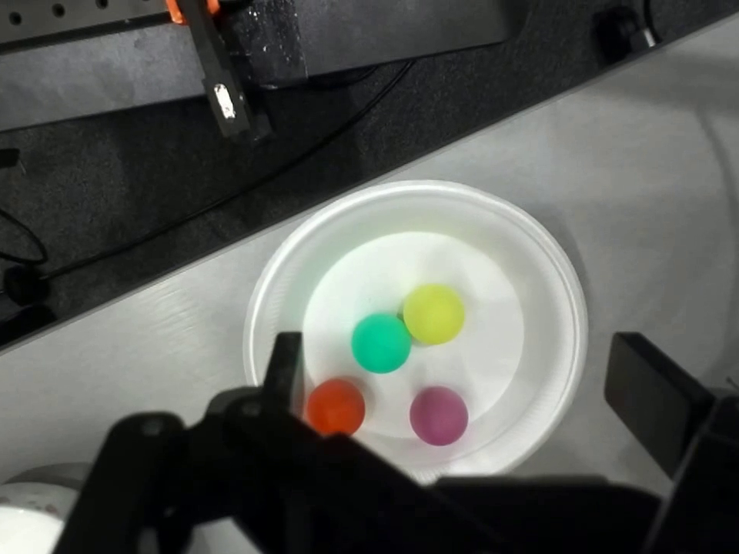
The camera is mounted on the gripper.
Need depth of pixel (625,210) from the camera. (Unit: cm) I'd estimate 38.4 cm.
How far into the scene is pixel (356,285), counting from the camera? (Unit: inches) I'd say 15.1 in.
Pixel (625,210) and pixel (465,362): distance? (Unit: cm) ~14.8 cm
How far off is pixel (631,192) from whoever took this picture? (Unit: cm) Estimated at 38.0 cm.
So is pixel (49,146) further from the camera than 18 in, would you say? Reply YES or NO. YES.
